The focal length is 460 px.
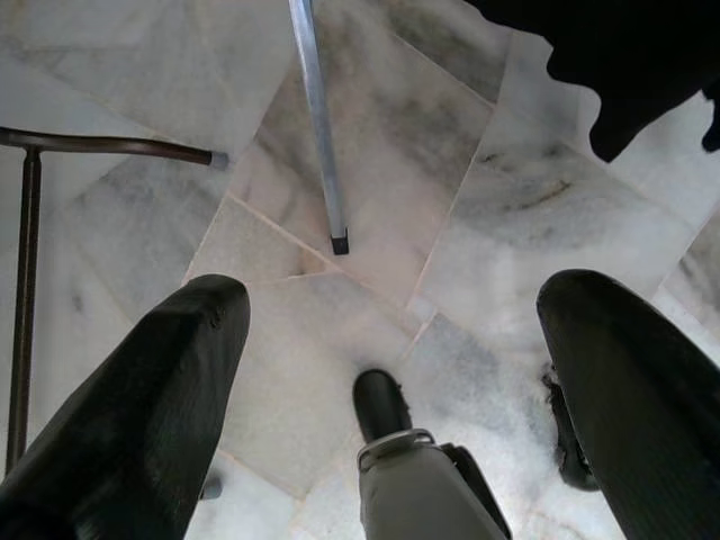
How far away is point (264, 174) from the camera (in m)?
0.66

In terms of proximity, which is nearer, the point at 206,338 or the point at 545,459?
the point at 206,338

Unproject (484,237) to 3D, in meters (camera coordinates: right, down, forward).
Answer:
(0.173, -0.047, 0.660)

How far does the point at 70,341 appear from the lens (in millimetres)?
647

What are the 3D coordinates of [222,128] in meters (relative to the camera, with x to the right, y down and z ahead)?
(-0.209, -0.208, 0.668)

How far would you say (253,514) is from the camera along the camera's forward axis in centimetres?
62.8

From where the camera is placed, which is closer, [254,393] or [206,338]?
[206,338]

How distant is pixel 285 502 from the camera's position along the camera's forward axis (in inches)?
24.79

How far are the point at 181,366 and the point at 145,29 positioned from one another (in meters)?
0.78

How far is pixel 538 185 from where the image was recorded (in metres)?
0.67

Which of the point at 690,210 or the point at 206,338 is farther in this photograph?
the point at 690,210

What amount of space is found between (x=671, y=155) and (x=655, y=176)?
0.130ft

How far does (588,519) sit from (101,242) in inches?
31.27

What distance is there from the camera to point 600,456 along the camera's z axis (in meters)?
0.08

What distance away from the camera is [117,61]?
678 millimetres

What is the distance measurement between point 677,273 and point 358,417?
0.51 metres

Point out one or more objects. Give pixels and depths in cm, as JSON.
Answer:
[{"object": "marble floor", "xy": [473, 225], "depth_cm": 66.1}]

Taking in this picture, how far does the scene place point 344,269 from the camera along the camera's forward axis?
0.65m
